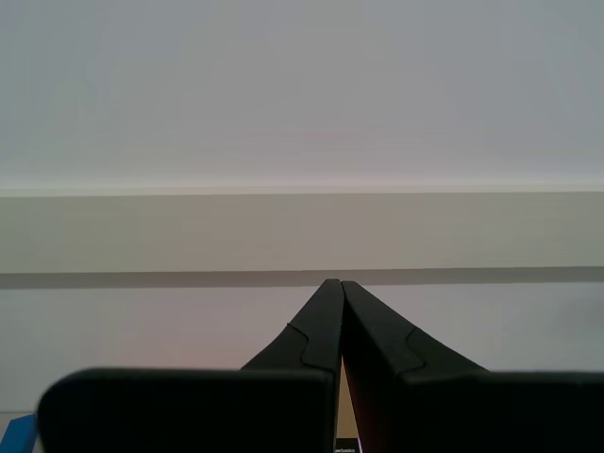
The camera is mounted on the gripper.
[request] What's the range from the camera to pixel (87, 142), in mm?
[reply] around 275 millimetres
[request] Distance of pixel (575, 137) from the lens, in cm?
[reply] around 24.5 centimetres
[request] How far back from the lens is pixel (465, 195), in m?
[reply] around 0.261 metres
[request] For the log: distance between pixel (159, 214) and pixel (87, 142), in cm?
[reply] around 7.6 centimetres
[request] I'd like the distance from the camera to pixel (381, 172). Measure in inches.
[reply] around 10.4 inches
